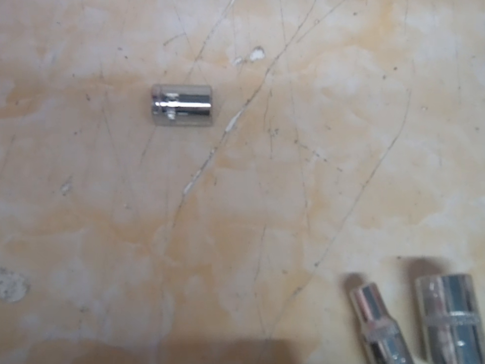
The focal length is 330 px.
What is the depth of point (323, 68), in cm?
14.1
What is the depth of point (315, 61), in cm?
14.2
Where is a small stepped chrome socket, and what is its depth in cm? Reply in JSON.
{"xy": [388, 353], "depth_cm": 9.8}
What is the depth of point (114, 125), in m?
0.125
